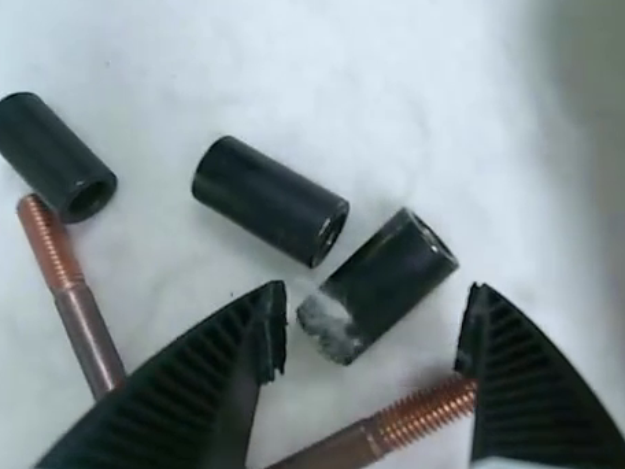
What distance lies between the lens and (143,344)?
18.8cm

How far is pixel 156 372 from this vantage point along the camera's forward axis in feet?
0.351

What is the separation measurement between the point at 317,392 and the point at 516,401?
82 millimetres

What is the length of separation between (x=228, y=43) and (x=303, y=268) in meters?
0.069

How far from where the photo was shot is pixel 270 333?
0.418 feet

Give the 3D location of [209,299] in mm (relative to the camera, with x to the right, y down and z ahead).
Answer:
(-30, 19, 182)

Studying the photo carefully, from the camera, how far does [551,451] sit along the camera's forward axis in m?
0.087

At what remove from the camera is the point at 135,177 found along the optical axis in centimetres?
18.8

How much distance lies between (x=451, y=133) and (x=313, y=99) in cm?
4.0

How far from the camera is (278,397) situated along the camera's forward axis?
0.574 ft

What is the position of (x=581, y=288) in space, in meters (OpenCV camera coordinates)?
(0.067, 0.013, 0.155)

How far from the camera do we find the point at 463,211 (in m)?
0.162

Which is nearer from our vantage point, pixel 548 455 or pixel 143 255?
pixel 548 455

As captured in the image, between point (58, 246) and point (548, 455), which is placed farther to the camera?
point (58, 246)

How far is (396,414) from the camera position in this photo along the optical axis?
15.6 cm

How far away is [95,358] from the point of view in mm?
180

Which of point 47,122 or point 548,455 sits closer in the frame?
point 548,455

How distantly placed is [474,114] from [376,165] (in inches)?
1.15

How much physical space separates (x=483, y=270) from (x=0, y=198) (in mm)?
152

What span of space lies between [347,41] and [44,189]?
95mm

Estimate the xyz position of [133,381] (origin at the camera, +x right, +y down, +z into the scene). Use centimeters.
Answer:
(-3.0, 2.4, 10.4)
